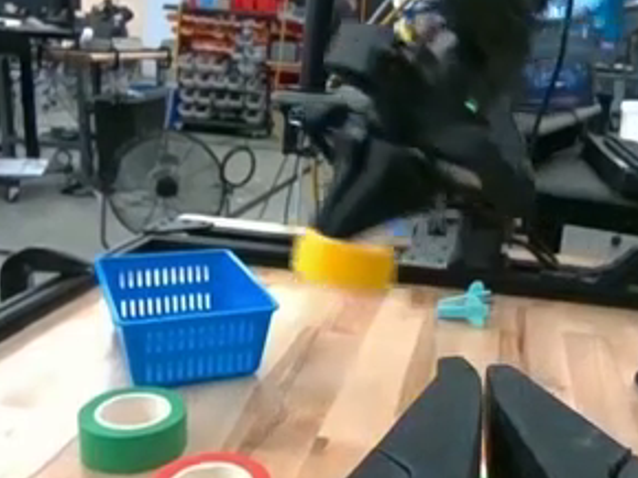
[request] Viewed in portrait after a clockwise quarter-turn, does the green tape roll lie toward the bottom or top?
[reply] top
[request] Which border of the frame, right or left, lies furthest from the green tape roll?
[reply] right
